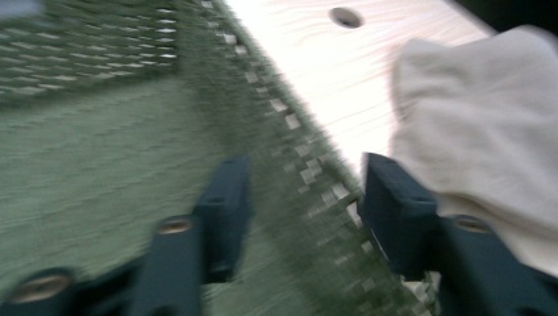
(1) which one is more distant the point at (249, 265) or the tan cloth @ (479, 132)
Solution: the tan cloth @ (479, 132)
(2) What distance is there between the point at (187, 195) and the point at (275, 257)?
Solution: 8.1 centimeters
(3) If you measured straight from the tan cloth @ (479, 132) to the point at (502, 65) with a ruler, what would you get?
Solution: 9.0 centimeters
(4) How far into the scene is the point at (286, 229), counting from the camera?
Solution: 19.7 centimeters
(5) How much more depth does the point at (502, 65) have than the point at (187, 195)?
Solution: 6.1 centimeters
